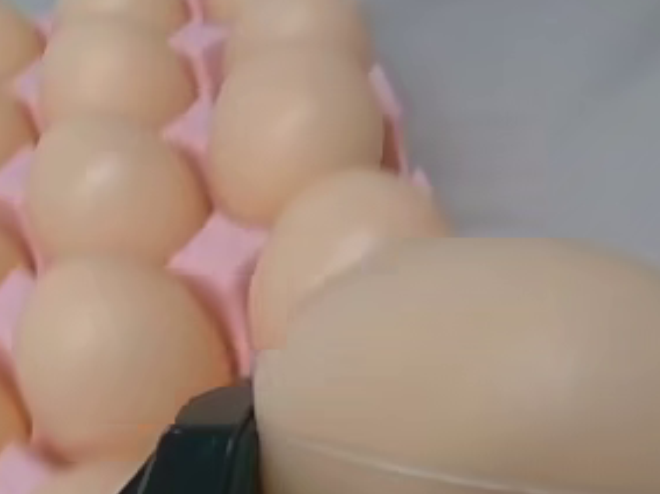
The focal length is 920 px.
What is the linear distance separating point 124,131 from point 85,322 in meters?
0.06

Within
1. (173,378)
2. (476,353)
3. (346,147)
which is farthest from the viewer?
(346,147)

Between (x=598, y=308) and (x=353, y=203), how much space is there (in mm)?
102

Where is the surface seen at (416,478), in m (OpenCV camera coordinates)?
(0.007, 0.018, 0.071)

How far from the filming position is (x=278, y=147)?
0.635ft

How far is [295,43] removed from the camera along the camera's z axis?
23.0 cm

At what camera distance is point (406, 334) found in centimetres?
7.6

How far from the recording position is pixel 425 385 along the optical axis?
0.07 m

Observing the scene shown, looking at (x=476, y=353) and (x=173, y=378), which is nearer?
(x=476, y=353)

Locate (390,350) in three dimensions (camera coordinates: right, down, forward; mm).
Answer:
(5, 9, 75)

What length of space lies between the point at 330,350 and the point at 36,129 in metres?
0.19

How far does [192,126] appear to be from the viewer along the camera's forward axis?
22.7cm

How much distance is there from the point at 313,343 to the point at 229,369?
0.10 m

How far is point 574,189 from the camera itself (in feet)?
0.78

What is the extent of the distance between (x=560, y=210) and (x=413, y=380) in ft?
0.56

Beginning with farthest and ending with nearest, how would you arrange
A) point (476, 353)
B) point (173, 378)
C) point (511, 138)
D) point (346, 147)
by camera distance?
point (511, 138)
point (346, 147)
point (173, 378)
point (476, 353)

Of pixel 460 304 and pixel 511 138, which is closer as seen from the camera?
pixel 460 304

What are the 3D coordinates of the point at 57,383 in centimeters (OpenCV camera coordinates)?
(-4.9, 2.5, 16.6)

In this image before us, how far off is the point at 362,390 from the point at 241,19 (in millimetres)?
184

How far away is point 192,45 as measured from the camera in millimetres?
261

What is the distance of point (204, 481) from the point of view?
73 mm

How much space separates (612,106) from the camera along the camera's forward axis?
25.9 cm

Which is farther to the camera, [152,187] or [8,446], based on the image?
[152,187]
